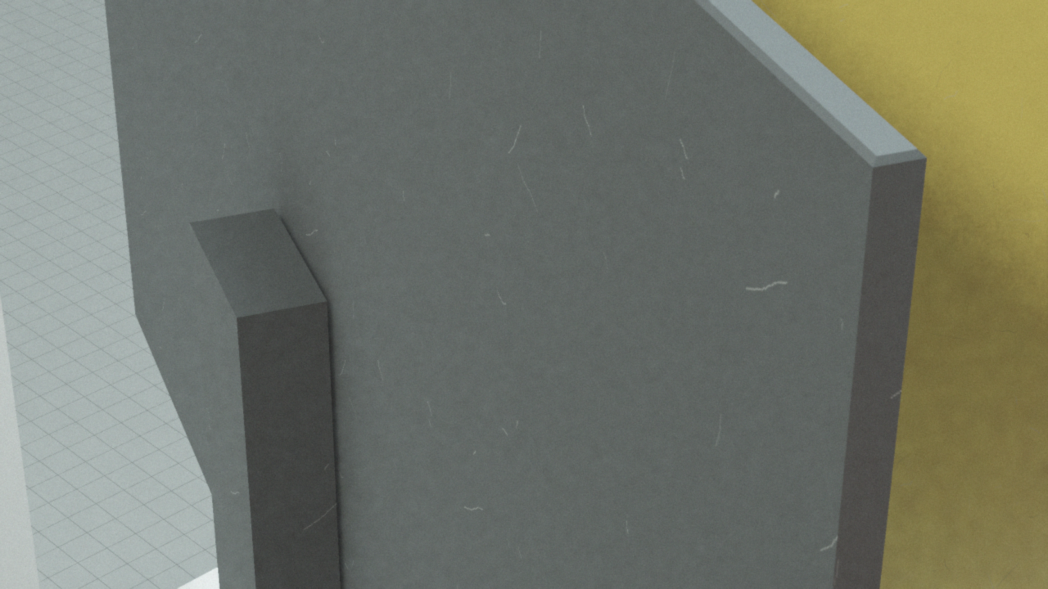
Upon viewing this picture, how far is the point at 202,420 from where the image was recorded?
0.86m

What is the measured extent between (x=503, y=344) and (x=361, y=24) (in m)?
0.10

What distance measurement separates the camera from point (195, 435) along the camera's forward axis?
88.1cm

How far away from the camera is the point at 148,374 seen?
8.568ft

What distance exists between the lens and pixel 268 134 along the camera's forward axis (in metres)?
0.65

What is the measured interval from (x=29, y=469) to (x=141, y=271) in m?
1.57

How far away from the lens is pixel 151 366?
262.6 cm

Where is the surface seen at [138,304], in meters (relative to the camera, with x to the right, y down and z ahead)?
(-0.164, 0.004, 0.965)

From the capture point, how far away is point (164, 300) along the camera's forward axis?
89.5 centimetres

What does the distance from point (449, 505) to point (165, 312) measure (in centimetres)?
38.7

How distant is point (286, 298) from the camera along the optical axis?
61.2 centimetres

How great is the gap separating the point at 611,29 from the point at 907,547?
385mm

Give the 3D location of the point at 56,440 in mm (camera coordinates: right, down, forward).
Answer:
(-516, 161, 2496)

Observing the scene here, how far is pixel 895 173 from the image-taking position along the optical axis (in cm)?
29.8

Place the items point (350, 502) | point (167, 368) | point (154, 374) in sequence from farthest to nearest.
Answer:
point (154, 374) > point (167, 368) > point (350, 502)

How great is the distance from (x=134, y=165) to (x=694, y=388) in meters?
0.57

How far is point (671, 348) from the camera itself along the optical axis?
0.38 metres

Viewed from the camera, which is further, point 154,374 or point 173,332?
point 154,374

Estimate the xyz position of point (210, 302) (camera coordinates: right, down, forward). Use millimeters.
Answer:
(-89, 2, 639)

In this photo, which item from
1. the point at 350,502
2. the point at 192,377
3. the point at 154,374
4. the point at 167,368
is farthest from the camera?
the point at 154,374

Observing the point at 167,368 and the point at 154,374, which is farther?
the point at 154,374

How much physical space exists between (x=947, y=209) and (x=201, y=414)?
1.062 ft
